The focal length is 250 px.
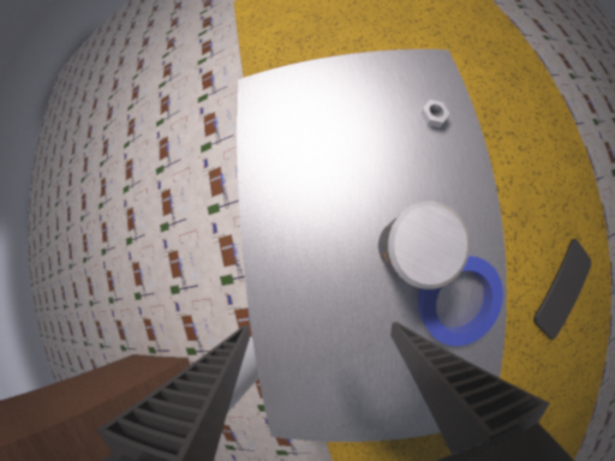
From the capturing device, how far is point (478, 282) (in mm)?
259

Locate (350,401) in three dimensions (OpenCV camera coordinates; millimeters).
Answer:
(59, 235, 282)

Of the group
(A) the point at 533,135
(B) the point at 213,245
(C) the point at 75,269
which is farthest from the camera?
(C) the point at 75,269

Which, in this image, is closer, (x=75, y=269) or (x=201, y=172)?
(x=201, y=172)

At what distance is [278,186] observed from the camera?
0.32 meters

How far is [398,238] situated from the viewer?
0.17 meters

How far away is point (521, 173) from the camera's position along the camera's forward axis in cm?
25.1

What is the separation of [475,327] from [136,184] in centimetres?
183.1

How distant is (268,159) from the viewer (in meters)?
0.33

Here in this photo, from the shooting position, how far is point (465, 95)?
27.4 cm

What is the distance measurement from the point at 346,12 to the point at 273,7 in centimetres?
15.4

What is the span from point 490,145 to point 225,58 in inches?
65.56

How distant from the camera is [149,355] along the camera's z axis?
1.27m

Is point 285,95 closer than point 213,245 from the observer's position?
Yes

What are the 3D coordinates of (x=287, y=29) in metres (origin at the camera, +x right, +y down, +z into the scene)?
(-0.035, -0.360, 0.343)

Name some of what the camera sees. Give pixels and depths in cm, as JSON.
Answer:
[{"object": "phone", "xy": [563, 291], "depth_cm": 21.6}, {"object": "can", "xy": [425, 245], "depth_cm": 16.6}, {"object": "nut", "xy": [437, 109], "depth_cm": 27.7}]

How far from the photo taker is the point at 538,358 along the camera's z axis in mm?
222

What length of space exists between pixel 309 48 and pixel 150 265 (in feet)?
4.82
